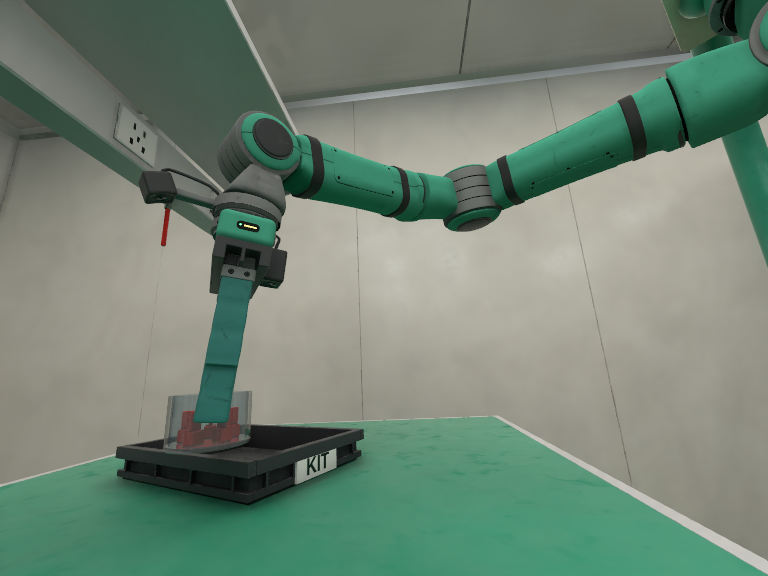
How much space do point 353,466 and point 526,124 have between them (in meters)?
2.051

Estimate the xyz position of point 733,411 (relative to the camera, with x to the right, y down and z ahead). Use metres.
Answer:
(1.520, 0.537, 1.443)

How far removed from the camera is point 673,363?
59.57 inches

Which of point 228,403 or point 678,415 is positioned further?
point 678,415

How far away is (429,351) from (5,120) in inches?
119.65

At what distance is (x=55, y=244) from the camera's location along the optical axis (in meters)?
2.013

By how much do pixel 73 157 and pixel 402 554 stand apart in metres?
3.002

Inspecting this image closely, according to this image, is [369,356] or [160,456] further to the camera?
[369,356]

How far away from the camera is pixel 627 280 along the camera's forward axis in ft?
5.327

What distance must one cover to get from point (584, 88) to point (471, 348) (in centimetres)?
164.4

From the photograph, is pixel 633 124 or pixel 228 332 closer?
pixel 228 332

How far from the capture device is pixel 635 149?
460 millimetres

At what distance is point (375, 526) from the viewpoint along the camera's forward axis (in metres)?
0.261

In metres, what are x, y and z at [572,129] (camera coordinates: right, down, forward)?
(0.279, -0.234, 0.490)

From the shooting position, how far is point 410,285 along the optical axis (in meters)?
1.727

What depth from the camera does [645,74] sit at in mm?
1894

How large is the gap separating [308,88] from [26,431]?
7.989 feet

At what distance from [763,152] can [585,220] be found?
40.37 inches

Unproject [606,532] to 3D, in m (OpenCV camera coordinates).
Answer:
(0.157, 0.173, 0.234)

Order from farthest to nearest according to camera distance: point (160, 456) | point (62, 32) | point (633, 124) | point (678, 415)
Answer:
point (678, 415)
point (62, 32)
point (633, 124)
point (160, 456)

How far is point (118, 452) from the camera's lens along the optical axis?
17.10 inches

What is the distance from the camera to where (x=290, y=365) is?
168.7cm

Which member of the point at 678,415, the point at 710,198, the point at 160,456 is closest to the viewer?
the point at 160,456
